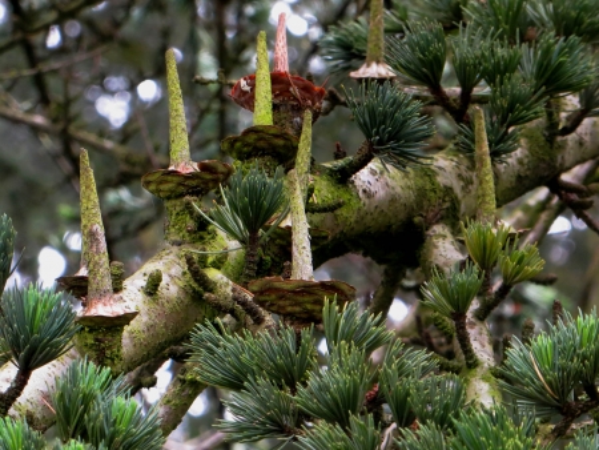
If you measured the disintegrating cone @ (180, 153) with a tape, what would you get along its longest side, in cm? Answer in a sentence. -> Lengthwise, the disintegrating cone @ (180, 153) comes in at around 7.0 centimetres.
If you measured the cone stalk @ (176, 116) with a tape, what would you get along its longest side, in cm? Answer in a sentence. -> Lengthwise, the cone stalk @ (176, 116) comes in at around 5.7 centimetres.
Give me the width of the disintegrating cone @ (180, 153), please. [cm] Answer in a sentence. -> The disintegrating cone @ (180, 153) is approximately 4.3 centimetres in width.
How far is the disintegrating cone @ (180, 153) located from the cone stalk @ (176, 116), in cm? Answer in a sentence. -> Measured in 3D, the distance from the disintegrating cone @ (180, 153) to the cone stalk @ (176, 116) is 1.8 centimetres.
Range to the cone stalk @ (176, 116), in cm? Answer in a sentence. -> In this image, the depth of the cone stalk @ (176, 116) is roughly 59.3 centimetres.
